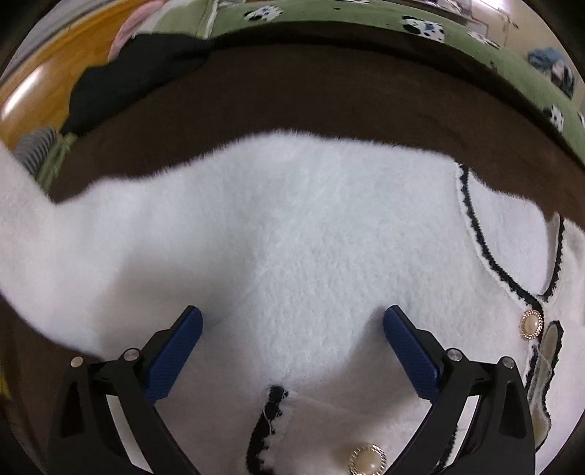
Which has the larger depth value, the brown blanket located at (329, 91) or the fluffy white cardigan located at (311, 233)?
The brown blanket.
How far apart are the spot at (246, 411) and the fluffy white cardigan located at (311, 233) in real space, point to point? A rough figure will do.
97 mm.
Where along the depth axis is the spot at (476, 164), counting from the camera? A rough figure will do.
161 mm.
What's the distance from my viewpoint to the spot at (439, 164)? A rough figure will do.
140 mm.
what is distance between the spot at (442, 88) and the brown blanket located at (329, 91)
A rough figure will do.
218 mm.
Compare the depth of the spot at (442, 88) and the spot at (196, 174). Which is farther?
The spot at (442, 88).
